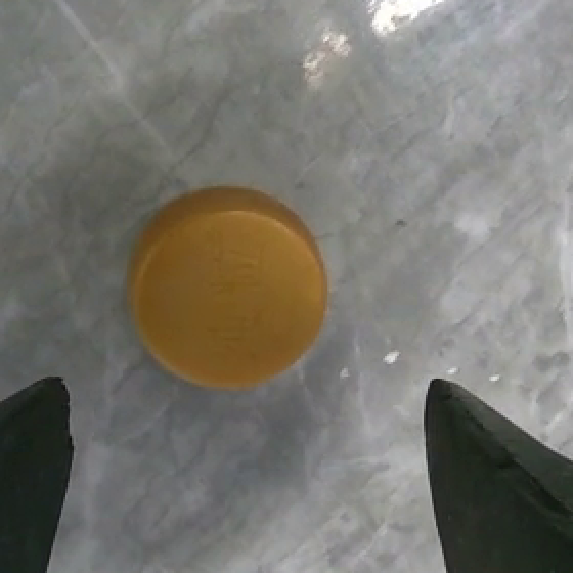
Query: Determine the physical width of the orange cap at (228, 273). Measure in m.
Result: 0.039 m
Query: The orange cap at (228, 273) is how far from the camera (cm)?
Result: 15.8 cm
